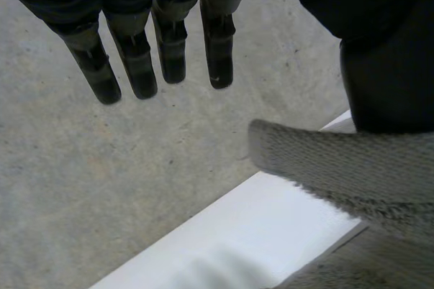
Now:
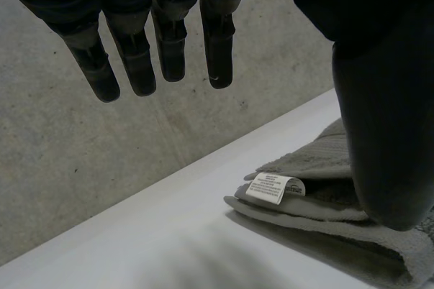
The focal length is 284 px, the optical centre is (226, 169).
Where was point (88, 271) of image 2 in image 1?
[234, 274]
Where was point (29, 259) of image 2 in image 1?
[134, 270]
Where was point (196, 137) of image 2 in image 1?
[294, 117]
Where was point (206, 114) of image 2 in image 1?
[301, 90]
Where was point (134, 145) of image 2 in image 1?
[231, 130]
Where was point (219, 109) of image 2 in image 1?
[315, 84]
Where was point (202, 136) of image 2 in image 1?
[300, 116]
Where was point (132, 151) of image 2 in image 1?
[228, 136]
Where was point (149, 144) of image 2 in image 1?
[246, 128]
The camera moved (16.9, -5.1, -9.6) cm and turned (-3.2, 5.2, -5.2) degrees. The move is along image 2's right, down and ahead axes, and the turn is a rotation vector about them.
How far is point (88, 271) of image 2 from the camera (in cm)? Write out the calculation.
In image 1: (234, 274)
Lens distortion: small
With the camera's turn undone = (234, 274) rotated by (3.2, -5.2, 5.2) degrees = (200, 256)
Shift in x = 200 − 88 = 112 px
Pixels from centre = 200 − 226 = -26 px
Depth = (focal length × move right − pixels from centre × move ahead) / shift = (284 × 16.9 − (-26) × (-9.6)) / 112 = (4799.6 − 249.6) / 112 = 4550 / 112 = 40.6 cm
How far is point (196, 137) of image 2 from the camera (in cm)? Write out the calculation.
In image 1: (294, 117)
Lens distortion: small
With the camera's turn undone = (294, 117) rotated by (3.2, -5.2, 5.2) degrees = (273, 107)
Shift in x = 273 − 196 = 77 px
Pixels from centre = 273 − 226 = 47 px
Depth = (focal length × move right − pixels from centre × move ahead) / shift = (284 × 16.9 − 47 × (-9.6)) / 77 = (4799.6 − (-451.2)) / 77 = 5250.8 / 77 = 68.2 cm
